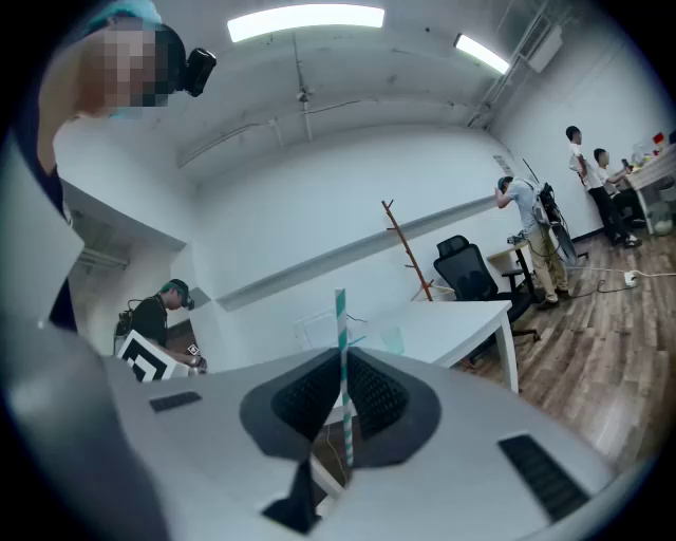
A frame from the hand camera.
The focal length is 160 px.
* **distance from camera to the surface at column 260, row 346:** 143 centimeters.
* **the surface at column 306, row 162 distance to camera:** 168 centimeters.
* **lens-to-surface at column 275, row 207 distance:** 156 centimeters.
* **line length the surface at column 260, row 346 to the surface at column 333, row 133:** 276 centimeters.
